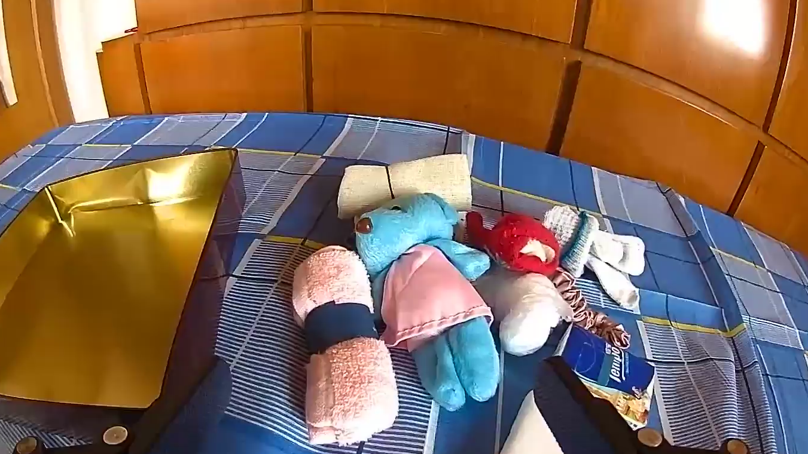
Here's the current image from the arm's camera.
If a crop mistakenly cut the part of the shiny gold tray near (78, 293) out of the photo, which half was removed, left or right?
Left.

If this photo were cropped to just its left half, would most of the shiny gold tray near (78, 293) survive the crop?
Yes.

